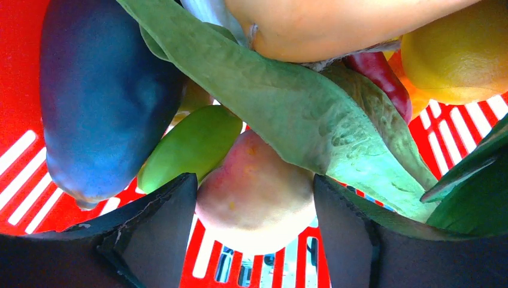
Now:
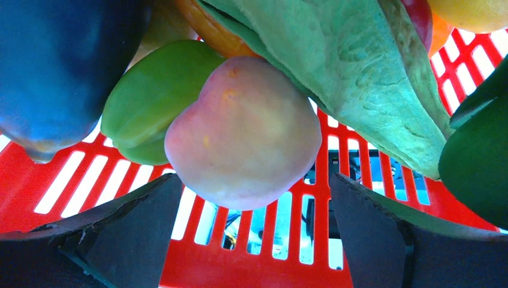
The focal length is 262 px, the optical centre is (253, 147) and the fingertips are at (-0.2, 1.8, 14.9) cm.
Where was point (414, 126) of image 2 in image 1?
[400, 183]
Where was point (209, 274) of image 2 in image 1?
out of view
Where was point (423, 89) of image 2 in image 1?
[405, 152]
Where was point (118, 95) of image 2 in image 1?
[155, 159]
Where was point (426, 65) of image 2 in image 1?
[406, 134]
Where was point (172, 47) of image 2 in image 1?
[198, 114]
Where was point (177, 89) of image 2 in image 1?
[200, 149]
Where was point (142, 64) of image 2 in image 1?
[174, 131]
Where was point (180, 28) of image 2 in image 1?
[204, 96]
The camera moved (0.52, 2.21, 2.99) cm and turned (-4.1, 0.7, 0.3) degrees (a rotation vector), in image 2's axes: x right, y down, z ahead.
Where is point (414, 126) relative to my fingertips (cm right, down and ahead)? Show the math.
In image 1: (400, 183)
Lens distortion: small
Without the rotation = (400, 183) rotated by (4.1, -0.7, -0.3) degrees = (395, 163)
Parallax in y = 163 − 126 = 37 px
Pixels from centre = 163 − 147 = 16 px
Depth = (focal length × move down − pixels from centre × move ahead) / parallax = (262 × 2.21 − 16 × 2.99) / 37 = (579.02 − 47.84) / 37 = 531.18 / 37 = 14.4 cm
Right of the camera ≈ 9.0 cm
Down from the camera ≈ -1.2 cm
Offset = (right, down, depth) − fingertips = (9.0, -1.2, 14.4) − (-0.2, 1.8, 14.9) = (9.2, -3.0, -0.5) cm
Between the fingers? no
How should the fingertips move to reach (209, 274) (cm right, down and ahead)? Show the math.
In image 1: out of view, so can't triangulate
Estimated depth ≈ 15.1 cm
Right of the camera = (x − centre x) × depth / focal length = (209 − 253) × 15.1 / 262 = -2.5 cm
Down from the camera = (y − centre y) × depth / focal length = (274 − 147) × 15.1 / 262 = 7.3 cm
Offset = (right, down, depth) − fingertips = (-2.5, 7.3, 15.1) − (-0.2, 1.8, 14.9) = (-2.3, 5.5, 0.2) cm
Between the fingers? no
